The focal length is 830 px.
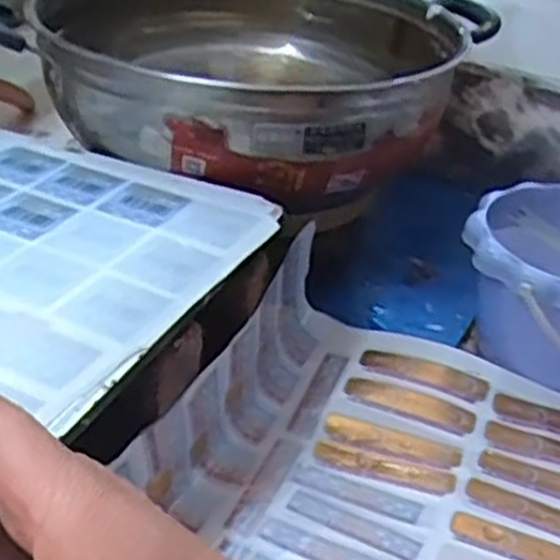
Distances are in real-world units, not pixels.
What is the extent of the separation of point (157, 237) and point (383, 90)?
0.574ft

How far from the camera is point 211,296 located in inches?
18.23

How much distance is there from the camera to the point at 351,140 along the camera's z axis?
1.842 ft

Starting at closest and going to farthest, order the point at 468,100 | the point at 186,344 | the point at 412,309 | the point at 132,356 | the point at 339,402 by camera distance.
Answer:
1. the point at 132,356
2. the point at 186,344
3. the point at 339,402
4. the point at 412,309
5. the point at 468,100

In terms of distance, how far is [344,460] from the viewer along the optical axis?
536 millimetres

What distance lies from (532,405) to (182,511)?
264mm

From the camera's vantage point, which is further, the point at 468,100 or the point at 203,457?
the point at 468,100

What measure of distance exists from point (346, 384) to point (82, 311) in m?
0.219

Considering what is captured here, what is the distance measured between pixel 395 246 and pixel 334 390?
0.225m

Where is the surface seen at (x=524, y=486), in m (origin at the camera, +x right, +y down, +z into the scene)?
(0.158, 0.134, 0.527)

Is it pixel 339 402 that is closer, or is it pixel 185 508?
pixel 185 508

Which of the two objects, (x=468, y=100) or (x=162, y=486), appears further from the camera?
(x=468, y=100)

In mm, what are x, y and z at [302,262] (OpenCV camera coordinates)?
(17, -12, 610)

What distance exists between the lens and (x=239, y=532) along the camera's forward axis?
0.483m

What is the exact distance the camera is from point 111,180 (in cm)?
55.2

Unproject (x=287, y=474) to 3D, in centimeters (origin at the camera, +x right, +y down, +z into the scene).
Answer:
(0.5, 12.4, 52.2)

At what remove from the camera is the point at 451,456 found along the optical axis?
0.544 meters

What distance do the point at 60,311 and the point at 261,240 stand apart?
13.0cm

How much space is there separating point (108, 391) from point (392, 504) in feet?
0.690

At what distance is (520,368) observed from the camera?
608 mm

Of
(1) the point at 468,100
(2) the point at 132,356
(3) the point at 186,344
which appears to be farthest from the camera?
(1) the point at 468,100

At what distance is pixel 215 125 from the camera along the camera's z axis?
53.3 cm

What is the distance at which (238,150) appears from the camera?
54.3cm
